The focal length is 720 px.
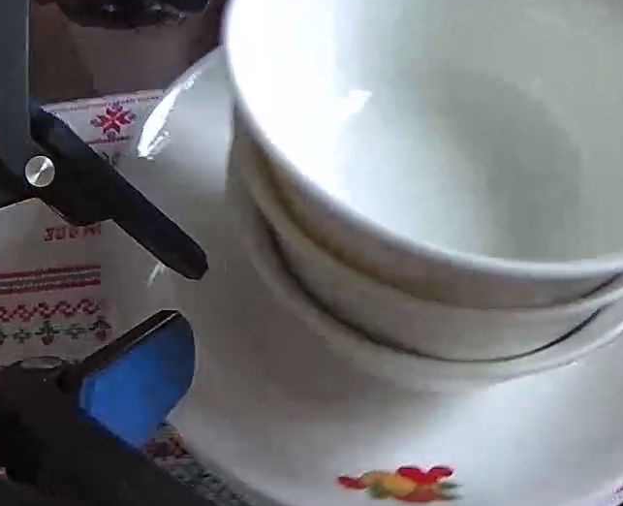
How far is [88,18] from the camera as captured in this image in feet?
2.73

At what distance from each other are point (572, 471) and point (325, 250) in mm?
90

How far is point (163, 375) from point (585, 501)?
10.2 cm

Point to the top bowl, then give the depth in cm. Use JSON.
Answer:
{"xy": [482, 113], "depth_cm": 17.0}

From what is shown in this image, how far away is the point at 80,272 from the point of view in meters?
0.24

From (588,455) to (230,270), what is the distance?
0.372 ft

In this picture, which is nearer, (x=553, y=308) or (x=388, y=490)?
(x=553, y=308)

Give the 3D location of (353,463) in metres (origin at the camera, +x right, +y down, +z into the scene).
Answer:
(0.010, 0.055, 0.181)

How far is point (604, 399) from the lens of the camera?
184 mm

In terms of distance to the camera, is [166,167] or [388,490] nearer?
[388,490]

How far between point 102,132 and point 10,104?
0.13 meters

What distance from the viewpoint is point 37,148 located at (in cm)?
15.5

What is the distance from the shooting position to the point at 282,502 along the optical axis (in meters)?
0.16

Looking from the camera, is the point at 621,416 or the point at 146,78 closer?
the point at 621,416

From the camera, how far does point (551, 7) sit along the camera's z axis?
16.3cm

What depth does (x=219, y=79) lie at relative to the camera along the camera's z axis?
230 millimetres

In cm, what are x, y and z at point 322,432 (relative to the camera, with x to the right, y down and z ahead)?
(0.2, 4.8, 18.8)

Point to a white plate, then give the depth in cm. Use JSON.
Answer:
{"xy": [520, 443], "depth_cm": 18.3}

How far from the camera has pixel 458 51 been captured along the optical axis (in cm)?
17.2
